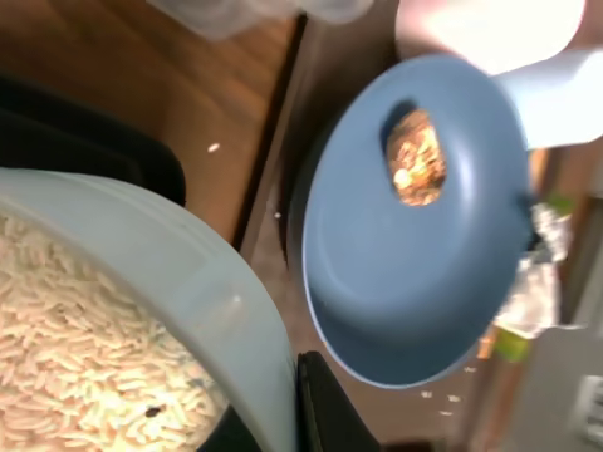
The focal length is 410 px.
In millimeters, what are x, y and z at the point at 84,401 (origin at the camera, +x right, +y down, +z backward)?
(-53, 43, -98)

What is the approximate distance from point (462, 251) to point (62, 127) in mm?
272

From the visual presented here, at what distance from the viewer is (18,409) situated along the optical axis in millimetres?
98

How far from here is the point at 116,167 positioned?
0.617 feet

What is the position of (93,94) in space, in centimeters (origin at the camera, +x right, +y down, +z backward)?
(-9.5, -6.0, -18.2)

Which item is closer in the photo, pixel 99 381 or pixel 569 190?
pixel 99 381

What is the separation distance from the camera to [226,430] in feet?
0.198

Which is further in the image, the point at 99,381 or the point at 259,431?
the point at 99,381

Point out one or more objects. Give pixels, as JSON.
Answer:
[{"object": "bowl", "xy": [200, 270]}]

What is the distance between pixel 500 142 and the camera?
0.279m

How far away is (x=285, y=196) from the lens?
0.804 feet

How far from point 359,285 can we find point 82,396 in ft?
0.688

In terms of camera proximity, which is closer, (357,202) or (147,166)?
(147,166)

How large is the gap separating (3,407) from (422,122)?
24.4cm

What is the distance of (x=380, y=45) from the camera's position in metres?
0.263

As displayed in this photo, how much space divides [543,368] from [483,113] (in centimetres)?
30.7

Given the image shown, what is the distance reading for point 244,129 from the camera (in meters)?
0.226

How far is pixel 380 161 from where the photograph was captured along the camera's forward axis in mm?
270
